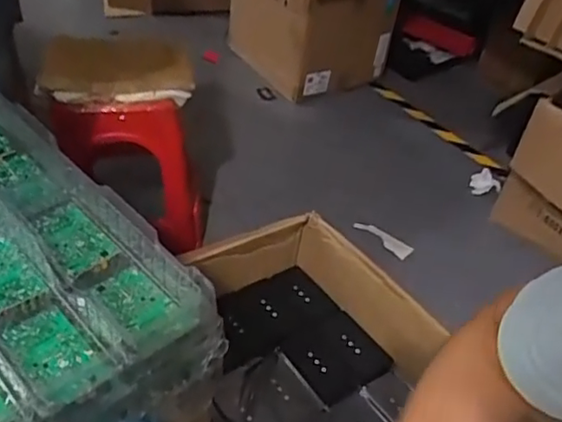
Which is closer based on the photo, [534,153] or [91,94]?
[91,94]

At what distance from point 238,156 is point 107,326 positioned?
1148 millimetres

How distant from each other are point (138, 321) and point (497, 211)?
1.25 metres

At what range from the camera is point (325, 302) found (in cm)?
108.4

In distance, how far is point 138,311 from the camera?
21.75 inches

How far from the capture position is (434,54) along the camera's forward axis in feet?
6.69

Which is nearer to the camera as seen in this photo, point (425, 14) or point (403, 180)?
point (403, 180)

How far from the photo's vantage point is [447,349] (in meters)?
0.43

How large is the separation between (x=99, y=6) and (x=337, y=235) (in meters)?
1.63

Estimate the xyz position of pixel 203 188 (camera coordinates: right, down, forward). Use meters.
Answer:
(-0.214, -0.055, 1.651)

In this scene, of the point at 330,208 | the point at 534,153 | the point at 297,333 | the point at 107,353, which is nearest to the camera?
the point at 107,353

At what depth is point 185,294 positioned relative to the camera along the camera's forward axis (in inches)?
22.47

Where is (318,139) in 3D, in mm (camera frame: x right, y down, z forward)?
(100, -191, 1708)

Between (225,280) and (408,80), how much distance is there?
3.783 ft

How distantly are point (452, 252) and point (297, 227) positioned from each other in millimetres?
669

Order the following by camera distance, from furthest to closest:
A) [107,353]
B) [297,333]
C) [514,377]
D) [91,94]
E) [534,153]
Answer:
[534,153], [91,94], [297,333], [107,353], [514,377]

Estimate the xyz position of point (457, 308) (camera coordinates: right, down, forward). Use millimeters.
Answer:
(438, 249, 1521)

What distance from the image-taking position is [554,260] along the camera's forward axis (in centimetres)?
150.0

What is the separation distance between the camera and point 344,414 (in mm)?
959

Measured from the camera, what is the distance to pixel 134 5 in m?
2.17

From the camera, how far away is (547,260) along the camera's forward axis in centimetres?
150.6

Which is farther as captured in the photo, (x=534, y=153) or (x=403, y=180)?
(x=403, y=180)

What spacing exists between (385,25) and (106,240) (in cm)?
127.9
